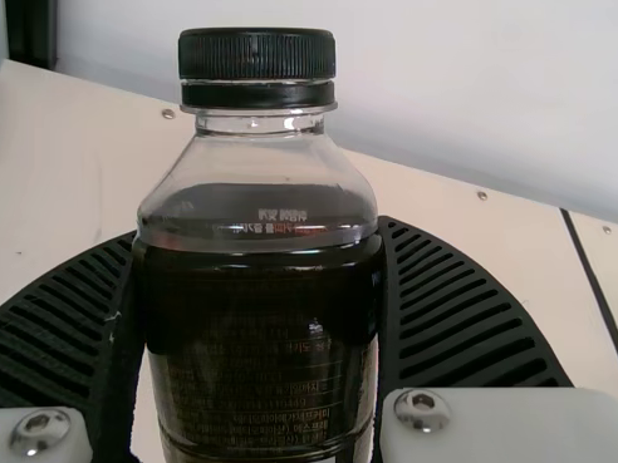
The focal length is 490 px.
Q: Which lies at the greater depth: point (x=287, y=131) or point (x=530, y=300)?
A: point (x=530, y=300)
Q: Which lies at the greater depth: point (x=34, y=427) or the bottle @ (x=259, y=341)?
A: bottle @ (x=259, y=341)
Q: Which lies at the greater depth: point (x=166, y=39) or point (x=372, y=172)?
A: point (x=372, y=172)
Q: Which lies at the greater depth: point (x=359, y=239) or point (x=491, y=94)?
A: point (x=491, y=94)
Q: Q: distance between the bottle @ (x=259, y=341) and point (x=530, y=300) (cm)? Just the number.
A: 60.4
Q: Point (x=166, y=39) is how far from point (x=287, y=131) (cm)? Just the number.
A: 49.0
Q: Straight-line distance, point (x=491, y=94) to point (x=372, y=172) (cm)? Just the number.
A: 18.5
